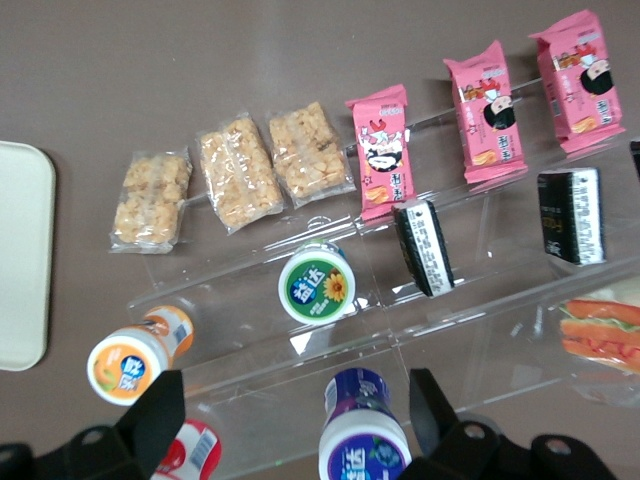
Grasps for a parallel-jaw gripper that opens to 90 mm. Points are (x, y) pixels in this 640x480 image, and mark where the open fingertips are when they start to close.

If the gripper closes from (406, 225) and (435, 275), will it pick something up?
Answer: No

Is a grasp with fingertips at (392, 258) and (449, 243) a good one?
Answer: Yes

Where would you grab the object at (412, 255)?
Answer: [[390, 255], [449, 236]]

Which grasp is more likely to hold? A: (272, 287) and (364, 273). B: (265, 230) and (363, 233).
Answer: A

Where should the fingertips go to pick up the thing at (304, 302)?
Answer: [[271, 269], [365, 288]]

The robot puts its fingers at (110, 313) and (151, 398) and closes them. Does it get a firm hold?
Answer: Yes

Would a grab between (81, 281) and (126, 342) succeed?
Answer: No

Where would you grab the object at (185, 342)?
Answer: [[112, 317], [165, 381]]

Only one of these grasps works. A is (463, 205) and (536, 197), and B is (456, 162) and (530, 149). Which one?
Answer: B

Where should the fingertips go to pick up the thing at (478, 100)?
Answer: [[443, 131], [524, 152]]

